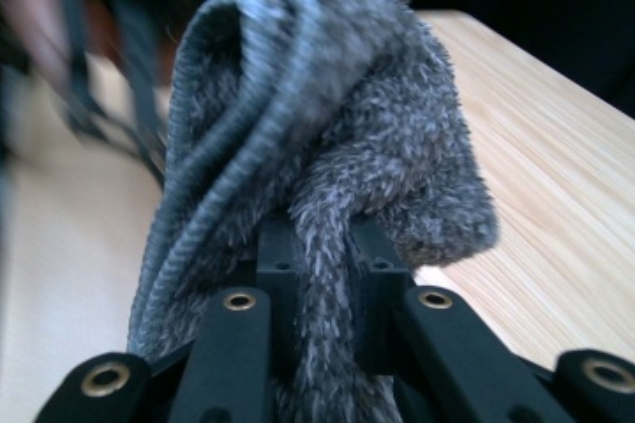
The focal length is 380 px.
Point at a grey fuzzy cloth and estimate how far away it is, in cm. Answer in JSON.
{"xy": [325, 113], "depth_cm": 8.5}
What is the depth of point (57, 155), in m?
0.275
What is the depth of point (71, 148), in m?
0.282
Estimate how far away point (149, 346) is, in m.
0.088
